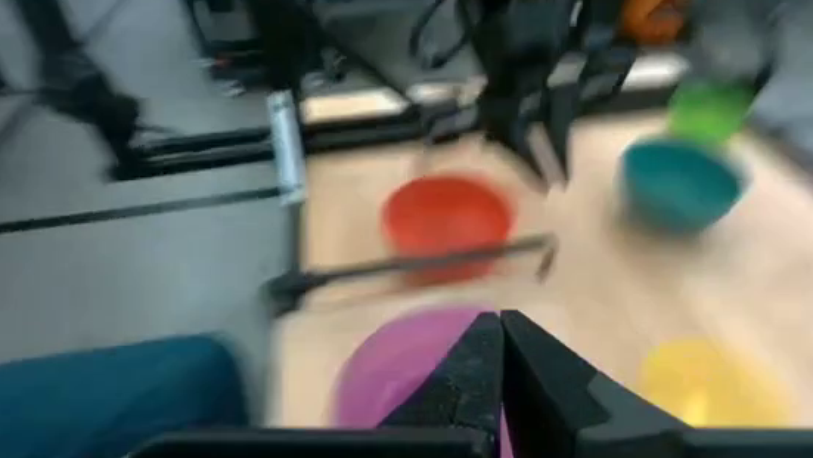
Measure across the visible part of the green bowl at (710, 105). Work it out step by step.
True size ≈ 11.7 cm
Edge pixels: (670, 110), (745, 116)
Size in the image = √((745 − 670)² + (116 − 110)²) = 75 px
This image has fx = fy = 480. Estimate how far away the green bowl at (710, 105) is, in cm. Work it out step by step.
Depth = focal length × true size / size in the image = 480 × 11.7 / 75 = 74.9 cm
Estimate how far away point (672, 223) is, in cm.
56.7
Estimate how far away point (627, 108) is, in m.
0.821
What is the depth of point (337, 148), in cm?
74.7
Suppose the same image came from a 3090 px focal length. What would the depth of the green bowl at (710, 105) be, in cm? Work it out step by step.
Depth = focal length × true size / size in the image = 3090 × 11.7 / 75 = 482.0 cm
